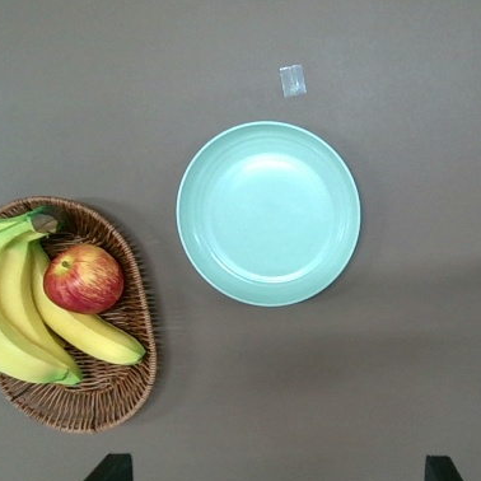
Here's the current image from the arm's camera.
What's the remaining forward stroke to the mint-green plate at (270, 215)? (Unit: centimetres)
39.1 cm forward.

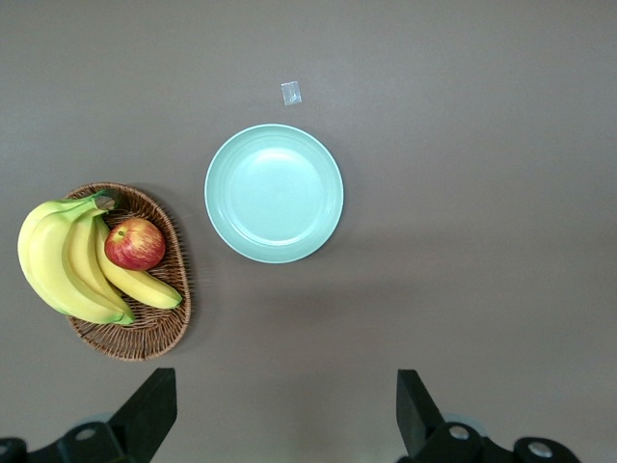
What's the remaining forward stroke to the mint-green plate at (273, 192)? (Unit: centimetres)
39.1 cm forward.

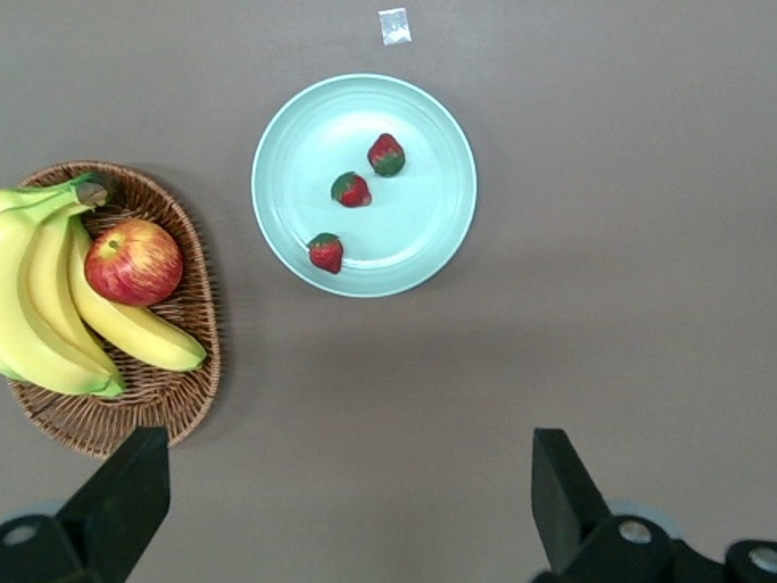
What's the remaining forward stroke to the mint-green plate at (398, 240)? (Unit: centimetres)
40.0 cm forward.

